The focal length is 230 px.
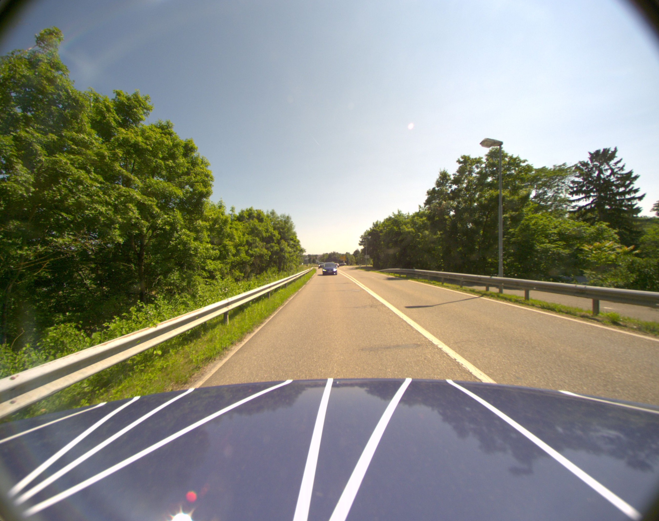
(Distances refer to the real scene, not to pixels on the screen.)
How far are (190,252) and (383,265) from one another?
46669mm

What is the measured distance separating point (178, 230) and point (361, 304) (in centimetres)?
741

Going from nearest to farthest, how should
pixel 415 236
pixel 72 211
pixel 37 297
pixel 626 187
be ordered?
1. pixel 72 211
2. pixel 37 297
3. pixel 415 236
4. pixel 626 187

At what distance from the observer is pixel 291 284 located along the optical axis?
54.2ft

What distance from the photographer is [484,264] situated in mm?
17943

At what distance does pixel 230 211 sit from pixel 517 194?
23685mm

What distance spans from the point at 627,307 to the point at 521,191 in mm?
18895

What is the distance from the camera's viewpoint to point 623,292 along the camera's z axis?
9.31m

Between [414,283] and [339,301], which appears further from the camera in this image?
[414,283]

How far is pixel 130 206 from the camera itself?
19.2 feet

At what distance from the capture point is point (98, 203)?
5.25 m

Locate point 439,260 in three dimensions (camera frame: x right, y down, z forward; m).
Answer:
(13.17, -0.26, 27.96)

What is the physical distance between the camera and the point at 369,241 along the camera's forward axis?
52.0 meters

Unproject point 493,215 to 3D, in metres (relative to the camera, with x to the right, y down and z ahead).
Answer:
(14.13, -4.15, 20.12)

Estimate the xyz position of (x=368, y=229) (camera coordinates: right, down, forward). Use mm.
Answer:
(10161, -9093, 62931)

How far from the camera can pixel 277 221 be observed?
33.5 m

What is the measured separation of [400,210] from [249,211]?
23756 mm

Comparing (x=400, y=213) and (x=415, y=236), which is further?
(x=400, y=213)

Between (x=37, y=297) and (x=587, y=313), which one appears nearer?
(x=587, y=313)

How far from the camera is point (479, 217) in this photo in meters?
17.6

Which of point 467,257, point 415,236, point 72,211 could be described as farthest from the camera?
point 415,236

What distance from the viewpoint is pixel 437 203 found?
19.3 meters

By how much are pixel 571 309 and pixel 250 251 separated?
23.0 m
